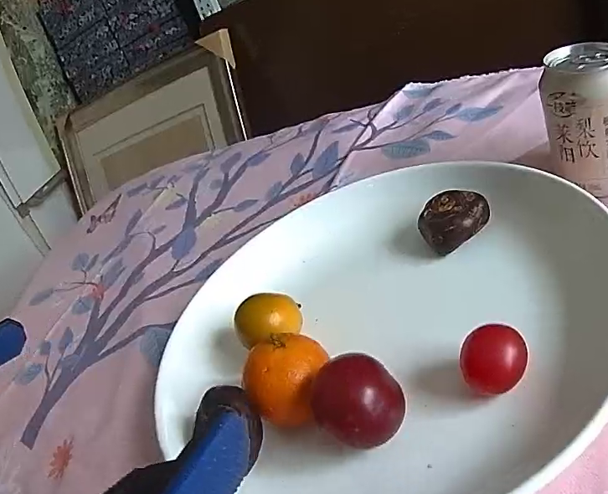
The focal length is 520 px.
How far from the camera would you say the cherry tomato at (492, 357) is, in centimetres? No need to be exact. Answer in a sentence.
The depth of the cherry tomato at (492, 357) is 20 centimetres.
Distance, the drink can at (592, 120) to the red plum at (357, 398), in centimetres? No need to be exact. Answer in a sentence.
The estimated distance from the red plum at (357, 398) to the drink can at (592, 120) is 21 centimetres.
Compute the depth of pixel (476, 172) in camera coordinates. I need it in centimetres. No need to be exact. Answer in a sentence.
The z-distance from the camera to pixel (476, 172) is 31 centimetres.
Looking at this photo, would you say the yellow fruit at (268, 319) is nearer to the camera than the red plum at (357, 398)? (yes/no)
no
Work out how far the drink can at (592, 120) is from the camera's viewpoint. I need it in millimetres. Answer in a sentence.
The camera sees the drink can at (592, 120) at a depth of 257 millimetres.
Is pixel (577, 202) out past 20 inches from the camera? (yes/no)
no
